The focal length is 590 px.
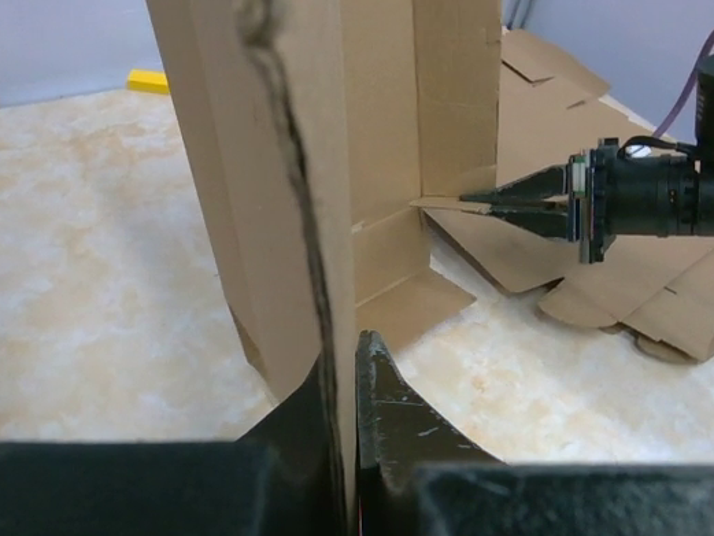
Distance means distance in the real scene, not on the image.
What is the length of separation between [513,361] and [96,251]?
13.98 inches

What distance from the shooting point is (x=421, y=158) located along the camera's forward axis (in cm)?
44.0

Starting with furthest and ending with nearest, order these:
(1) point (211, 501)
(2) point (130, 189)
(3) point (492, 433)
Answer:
(2) point (130, 189), (3) point (492, 433), (1) point (211, 501)

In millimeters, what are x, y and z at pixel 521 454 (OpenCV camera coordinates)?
(118, 134, 423)

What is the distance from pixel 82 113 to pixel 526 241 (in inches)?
18.60

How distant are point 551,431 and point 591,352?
0.095 m

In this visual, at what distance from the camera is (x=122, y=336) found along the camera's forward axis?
1.435 feet

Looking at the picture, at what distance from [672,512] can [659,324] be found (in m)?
0.539

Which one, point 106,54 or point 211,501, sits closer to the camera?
point 211,501

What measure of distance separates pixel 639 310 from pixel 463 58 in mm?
281

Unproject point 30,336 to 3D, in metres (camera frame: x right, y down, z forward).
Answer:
(-0.236, 0.049, 0.425)

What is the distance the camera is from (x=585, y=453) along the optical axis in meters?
0.433

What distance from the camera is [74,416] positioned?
38.8cm

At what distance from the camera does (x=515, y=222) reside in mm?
431

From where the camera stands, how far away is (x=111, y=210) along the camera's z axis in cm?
52.6

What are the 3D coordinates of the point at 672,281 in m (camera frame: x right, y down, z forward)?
(0.294, 0.013, 0.550)

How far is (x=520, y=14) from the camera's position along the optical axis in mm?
987

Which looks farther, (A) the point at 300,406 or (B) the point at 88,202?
(B) the point at 88,202

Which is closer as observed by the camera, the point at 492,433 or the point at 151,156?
the point at 492,433

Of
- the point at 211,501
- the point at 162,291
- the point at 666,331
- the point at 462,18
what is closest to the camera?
the point at 211,501

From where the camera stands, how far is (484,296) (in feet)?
1.725

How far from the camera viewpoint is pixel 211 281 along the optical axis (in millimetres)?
488

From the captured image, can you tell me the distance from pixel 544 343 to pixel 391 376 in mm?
419
